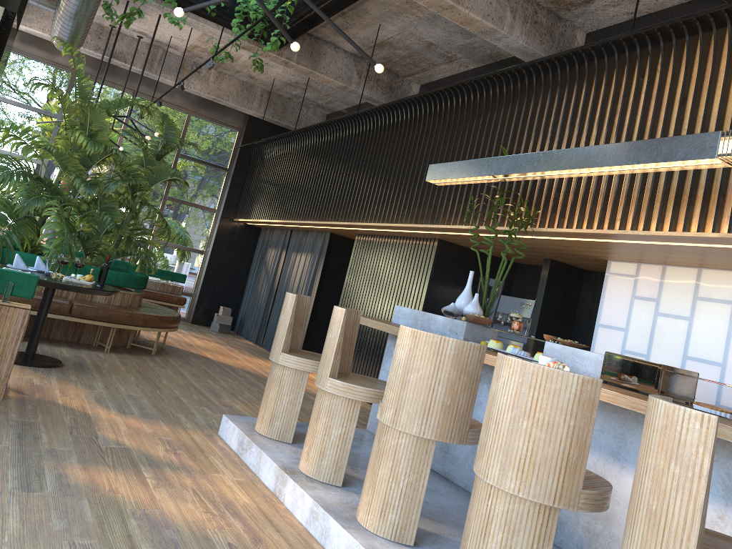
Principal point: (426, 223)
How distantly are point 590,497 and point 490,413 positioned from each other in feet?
1.53

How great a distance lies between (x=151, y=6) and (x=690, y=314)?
6804 millimetres

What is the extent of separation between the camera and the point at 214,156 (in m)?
12.0

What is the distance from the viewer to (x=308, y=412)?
6168 mm

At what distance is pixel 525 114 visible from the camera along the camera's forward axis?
5.66 metres

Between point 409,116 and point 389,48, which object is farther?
point 389,48

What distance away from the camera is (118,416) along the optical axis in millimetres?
4482

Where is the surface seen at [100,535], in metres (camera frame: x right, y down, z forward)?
(-1.36, 1.30, 2.66)

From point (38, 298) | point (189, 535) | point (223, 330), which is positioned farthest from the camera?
point (223, 330)

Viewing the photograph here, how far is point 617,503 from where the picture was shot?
3210mm

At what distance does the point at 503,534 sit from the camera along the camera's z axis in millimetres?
2335

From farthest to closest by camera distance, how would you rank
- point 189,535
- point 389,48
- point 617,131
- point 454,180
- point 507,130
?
point 389,48
point 507,130
point 454,180
point 617,131
point 189,535

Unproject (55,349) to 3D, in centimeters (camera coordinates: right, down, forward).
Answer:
(-369, 125, 631)

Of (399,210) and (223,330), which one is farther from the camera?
(223,330)

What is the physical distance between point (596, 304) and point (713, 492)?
385 cm

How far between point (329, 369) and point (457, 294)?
3760 millimetres

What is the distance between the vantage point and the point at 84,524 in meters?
2.72

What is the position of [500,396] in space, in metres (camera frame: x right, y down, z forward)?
(0.29, 0.68, 2.48)

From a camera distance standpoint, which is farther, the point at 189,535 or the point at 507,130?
the point at 507,130

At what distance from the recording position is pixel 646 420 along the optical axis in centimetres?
200

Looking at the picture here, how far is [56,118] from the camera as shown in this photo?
34.6ft

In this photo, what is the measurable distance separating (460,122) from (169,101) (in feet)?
23.4

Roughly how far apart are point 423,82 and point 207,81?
4165 millimetres
